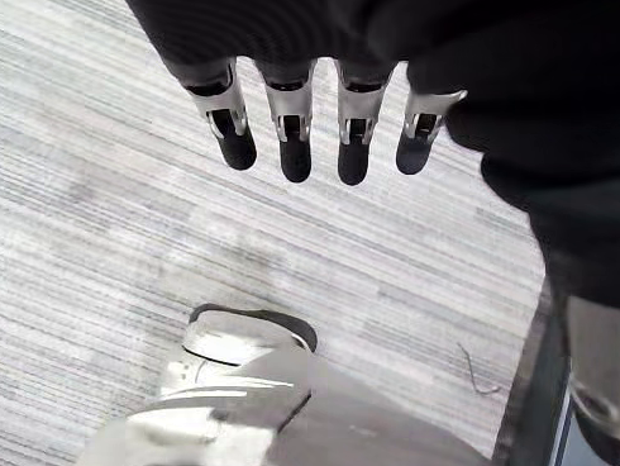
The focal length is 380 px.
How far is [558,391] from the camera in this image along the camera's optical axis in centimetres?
46.0

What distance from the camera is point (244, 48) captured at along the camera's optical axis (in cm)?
9.4

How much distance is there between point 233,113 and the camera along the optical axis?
149 mm

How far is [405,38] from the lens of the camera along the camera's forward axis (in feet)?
0.214

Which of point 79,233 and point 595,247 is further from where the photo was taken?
point 79,233

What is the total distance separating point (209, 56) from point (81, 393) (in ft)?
1.907

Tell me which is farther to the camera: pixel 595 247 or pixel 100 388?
pixel 100 388

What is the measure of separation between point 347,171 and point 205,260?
43.7 cm

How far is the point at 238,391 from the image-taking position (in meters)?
0.187

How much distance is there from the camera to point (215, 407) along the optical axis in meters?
0.147

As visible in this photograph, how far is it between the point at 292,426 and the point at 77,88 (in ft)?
2.159

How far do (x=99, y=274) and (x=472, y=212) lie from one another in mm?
586

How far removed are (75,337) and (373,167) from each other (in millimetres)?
508

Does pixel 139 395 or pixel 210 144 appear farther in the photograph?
pixel 210 144

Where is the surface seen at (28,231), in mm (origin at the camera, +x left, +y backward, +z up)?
(394, -573, 0)

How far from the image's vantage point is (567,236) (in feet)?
0.211

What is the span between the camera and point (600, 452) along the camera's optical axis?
0.088 metres

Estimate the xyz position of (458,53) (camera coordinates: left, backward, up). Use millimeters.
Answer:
(-23, -60, 28)

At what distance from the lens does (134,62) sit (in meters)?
0.638

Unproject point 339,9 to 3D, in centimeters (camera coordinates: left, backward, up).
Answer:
(-0.5, -6.9, 3.8)

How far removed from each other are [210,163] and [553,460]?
2.017ft

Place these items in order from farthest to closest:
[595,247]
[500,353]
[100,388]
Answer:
[500,353] > [100,388] > [595,247]

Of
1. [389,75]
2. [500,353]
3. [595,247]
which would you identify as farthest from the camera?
[500,353]
